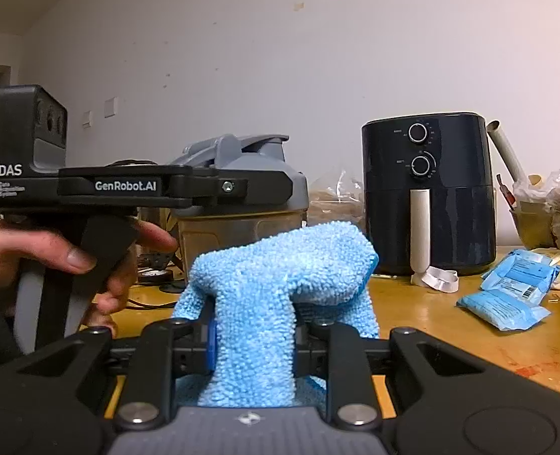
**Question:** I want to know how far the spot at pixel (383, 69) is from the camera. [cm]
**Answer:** 106.3

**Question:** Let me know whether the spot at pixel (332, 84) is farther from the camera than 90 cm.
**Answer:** yep

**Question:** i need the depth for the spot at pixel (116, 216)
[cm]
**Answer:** 22.7

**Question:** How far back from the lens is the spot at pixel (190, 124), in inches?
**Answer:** 56.7

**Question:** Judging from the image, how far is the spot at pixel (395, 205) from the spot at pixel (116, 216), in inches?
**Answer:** 20.9

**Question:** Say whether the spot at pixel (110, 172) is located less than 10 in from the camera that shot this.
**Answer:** yep

